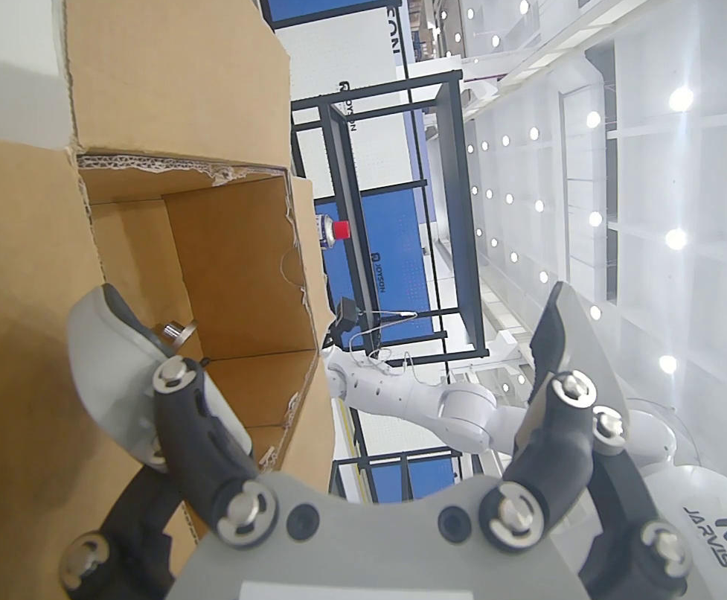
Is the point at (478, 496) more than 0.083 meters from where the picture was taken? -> No.
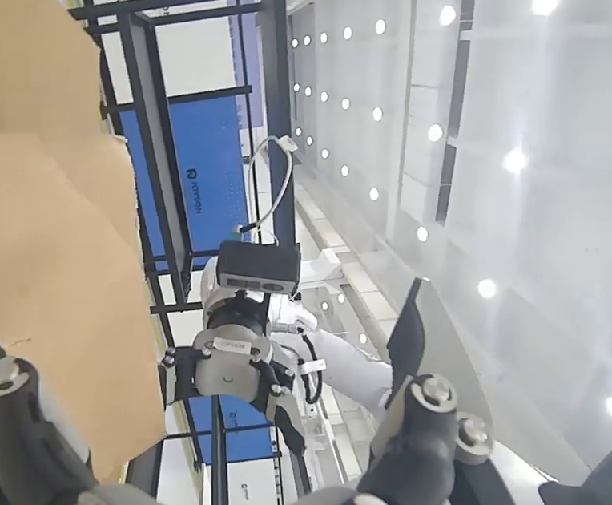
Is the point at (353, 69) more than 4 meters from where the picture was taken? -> Yes.
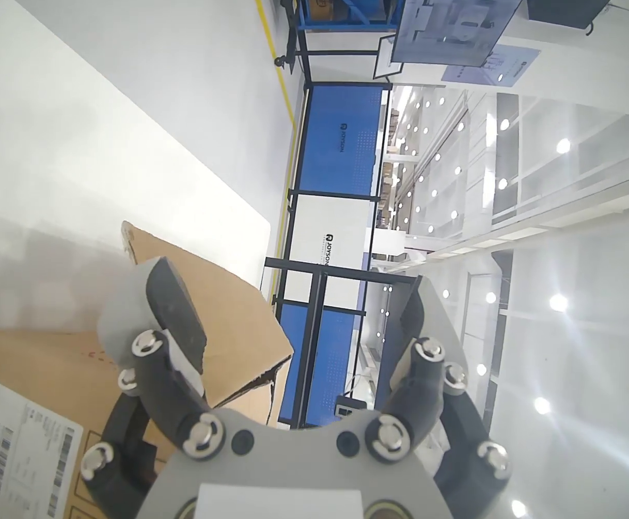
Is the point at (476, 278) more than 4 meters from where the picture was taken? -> Yes.
